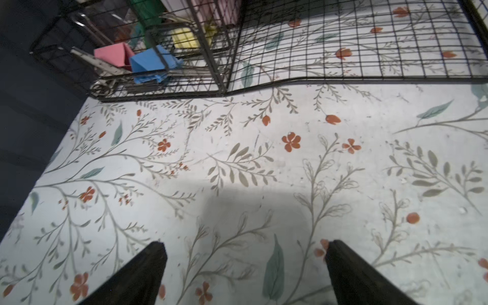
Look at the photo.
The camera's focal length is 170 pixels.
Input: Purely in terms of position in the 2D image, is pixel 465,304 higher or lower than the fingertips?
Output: lower
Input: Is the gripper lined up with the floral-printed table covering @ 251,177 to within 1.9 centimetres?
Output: yes
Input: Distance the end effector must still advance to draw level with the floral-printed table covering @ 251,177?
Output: approximately 2.2 inches
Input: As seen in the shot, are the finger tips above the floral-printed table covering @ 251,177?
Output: no
